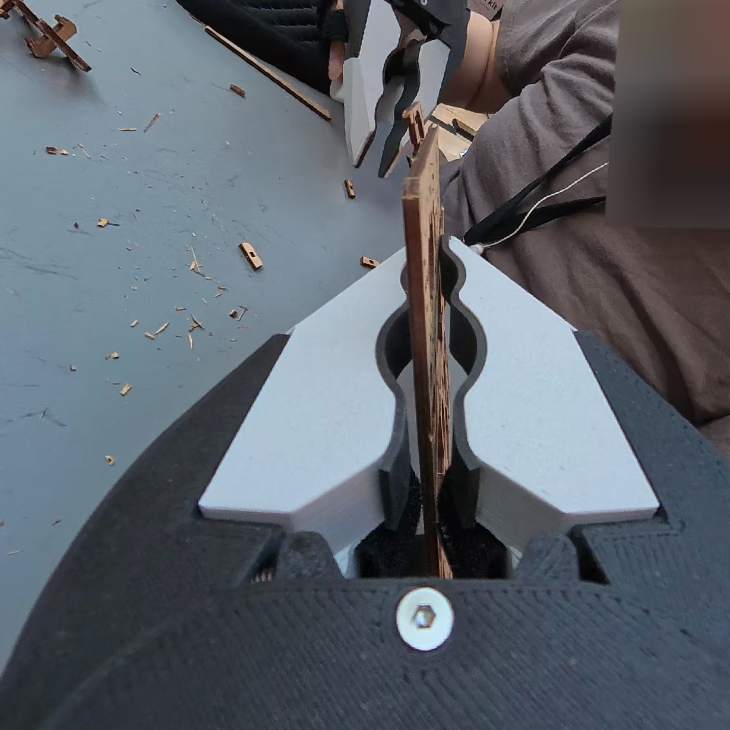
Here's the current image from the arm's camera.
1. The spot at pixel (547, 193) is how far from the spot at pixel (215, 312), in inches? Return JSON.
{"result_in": 11.1}
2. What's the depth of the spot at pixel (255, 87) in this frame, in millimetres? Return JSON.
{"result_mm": 305}
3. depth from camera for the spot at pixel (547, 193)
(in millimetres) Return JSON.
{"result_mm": 361}
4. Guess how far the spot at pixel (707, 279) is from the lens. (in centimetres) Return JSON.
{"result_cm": 28.3}
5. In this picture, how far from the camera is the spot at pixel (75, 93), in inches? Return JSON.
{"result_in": 8.7}
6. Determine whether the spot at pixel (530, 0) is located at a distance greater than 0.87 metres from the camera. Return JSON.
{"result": false}
